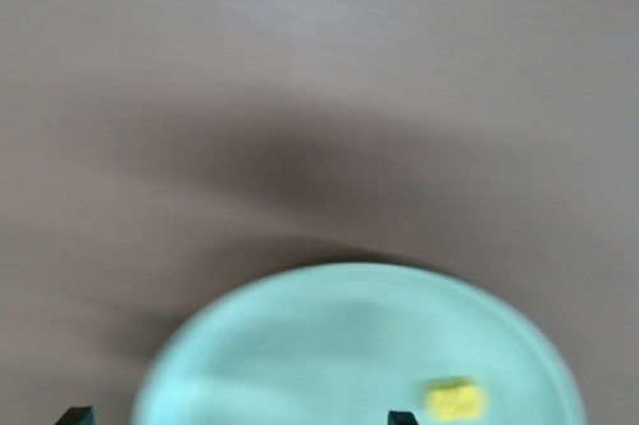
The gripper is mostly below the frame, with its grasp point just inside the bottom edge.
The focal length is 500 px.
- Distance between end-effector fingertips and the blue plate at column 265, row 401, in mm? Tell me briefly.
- approx 79 mm
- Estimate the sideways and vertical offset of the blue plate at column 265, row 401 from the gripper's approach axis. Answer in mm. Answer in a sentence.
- It's 5 mm to the right and 26 mm down.
